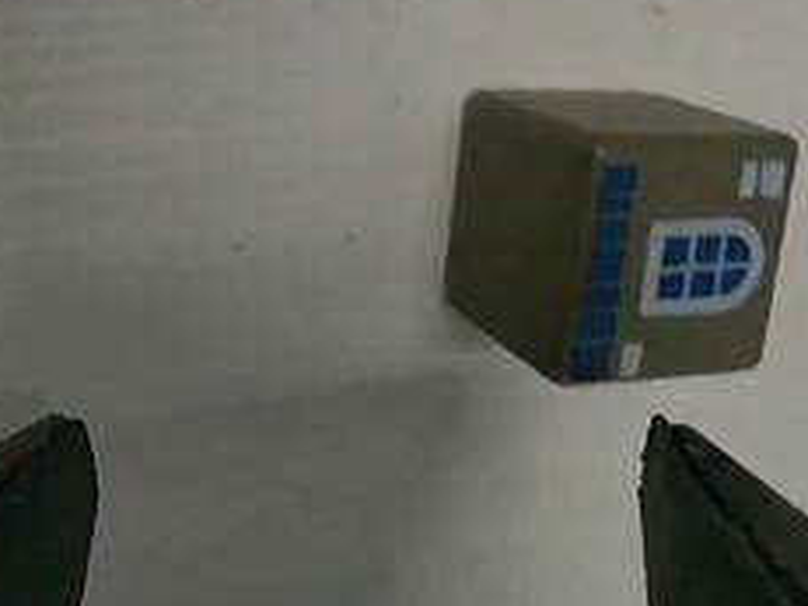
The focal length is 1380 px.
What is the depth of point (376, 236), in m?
0.170
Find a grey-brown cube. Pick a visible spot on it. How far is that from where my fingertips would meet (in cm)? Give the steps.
Where the fingertips would meet: pixel (366, 457), depth ≈ 14.9 cm
Grey-brown cube: pixel (620, 215), depth ≈ 14.9 cm
Forward = object depth − fingertip depth = 14.9 − 14.9 = 0.0 cm
Right of the fingertips ≈ 2.8 cm
Down from the fingertips ≈ -2.6 cm
Straight-line distance = √(forward² + right² + down²) = √(0.0² + 2.8² + (-2.6)²) = 3.8 cm
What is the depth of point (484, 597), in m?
0.195
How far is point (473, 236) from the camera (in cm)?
16.8
